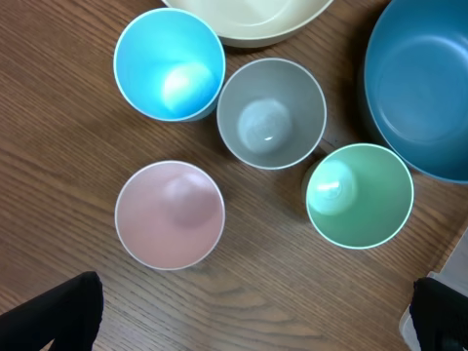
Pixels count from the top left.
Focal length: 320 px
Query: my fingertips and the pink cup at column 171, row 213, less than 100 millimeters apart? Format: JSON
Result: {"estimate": false}
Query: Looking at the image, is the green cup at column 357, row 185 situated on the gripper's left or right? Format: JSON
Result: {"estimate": "right"}
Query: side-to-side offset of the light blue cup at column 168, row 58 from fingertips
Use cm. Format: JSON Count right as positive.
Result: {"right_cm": -8.1}
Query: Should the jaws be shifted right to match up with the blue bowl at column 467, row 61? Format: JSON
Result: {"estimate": true}
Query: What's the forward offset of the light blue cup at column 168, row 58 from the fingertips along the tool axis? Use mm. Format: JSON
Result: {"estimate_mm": 225}
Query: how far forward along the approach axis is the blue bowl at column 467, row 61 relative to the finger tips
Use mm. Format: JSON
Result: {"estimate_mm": 254}
